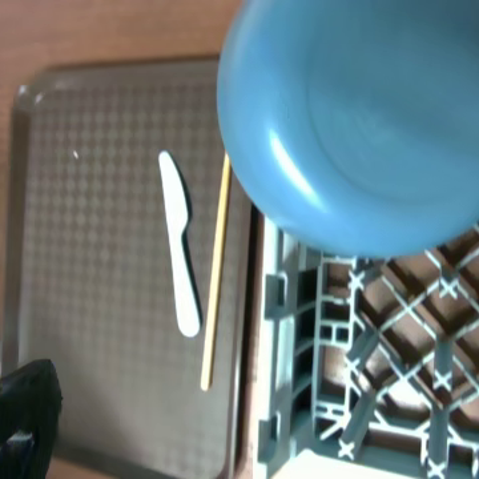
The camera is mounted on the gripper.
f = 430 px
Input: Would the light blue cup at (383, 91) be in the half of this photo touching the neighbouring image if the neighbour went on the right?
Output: Yes
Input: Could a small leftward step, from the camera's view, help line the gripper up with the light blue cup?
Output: No
